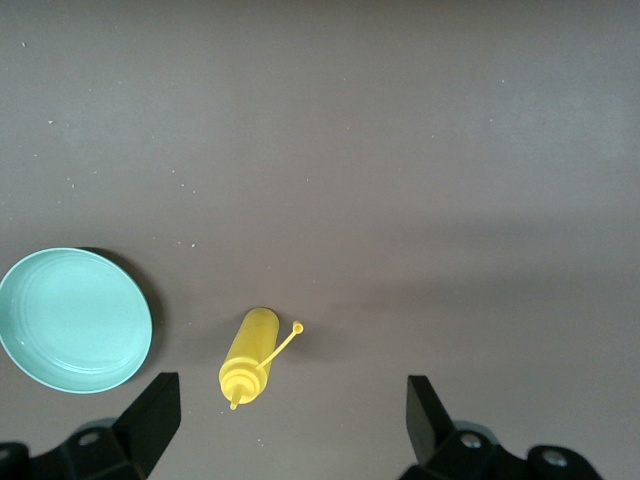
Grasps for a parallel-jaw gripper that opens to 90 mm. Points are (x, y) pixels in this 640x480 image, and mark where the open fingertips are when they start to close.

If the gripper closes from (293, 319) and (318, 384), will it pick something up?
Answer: No

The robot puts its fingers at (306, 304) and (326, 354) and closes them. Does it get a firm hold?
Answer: No

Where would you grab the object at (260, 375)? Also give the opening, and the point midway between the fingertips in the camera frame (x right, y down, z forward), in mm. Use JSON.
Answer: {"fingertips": [[214, 392], [287, 362]], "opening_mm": 81, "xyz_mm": [-71, 135, 383]}

